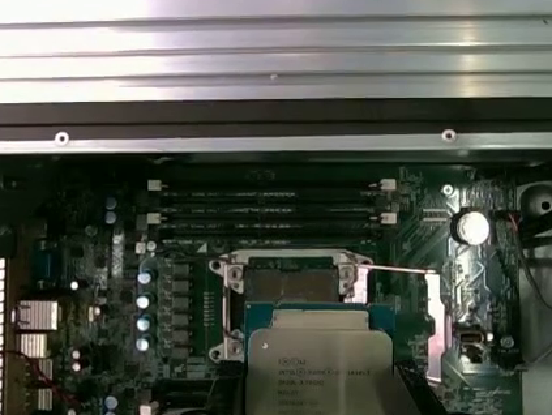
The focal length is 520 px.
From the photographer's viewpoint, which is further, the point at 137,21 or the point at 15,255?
the point at 137,21

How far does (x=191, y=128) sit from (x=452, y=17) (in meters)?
0.247

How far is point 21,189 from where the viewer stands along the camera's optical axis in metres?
0.265

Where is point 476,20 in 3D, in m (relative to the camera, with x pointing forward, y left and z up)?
(0.346, -0.139, 0.129)

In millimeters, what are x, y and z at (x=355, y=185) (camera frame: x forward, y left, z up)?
(324, -50, 14)

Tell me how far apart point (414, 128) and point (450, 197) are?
161mm

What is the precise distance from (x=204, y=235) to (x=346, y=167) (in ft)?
0.326

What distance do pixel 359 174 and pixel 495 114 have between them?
151 millimetres

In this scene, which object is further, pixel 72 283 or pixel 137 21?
pixel 137 21

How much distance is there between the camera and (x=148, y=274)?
32.4 cm

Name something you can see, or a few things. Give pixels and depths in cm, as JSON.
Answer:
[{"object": "thin locking lever", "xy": [402, 270], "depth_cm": 32.2}]

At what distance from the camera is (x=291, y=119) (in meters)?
0.179

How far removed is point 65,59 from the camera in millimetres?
357

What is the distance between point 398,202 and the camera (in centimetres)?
32.5

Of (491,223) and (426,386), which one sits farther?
(491,223)

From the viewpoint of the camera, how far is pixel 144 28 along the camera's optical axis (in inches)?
13.97

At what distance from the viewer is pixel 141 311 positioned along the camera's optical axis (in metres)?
0.330

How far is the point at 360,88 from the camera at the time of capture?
0.349m
